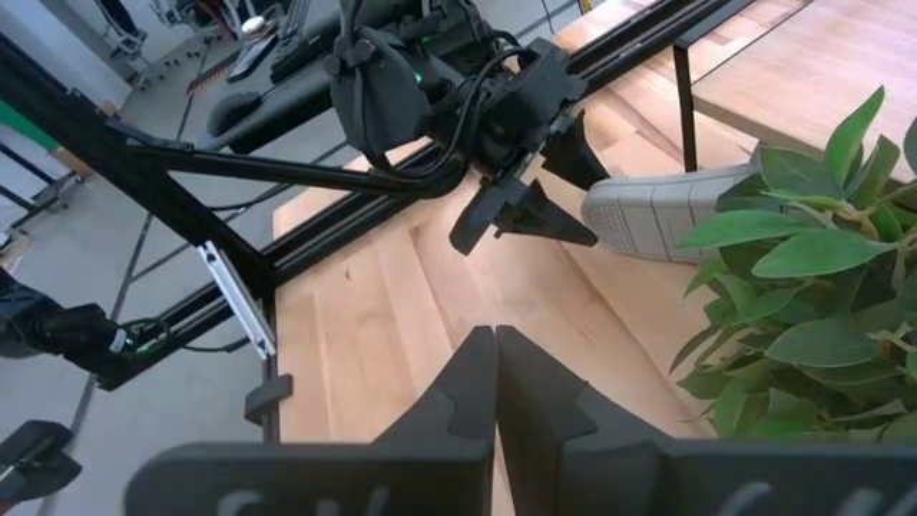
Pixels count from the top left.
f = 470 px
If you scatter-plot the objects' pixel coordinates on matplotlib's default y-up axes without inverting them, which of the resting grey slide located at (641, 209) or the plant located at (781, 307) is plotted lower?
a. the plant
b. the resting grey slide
b
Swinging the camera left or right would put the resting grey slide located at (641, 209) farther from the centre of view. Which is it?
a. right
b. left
b
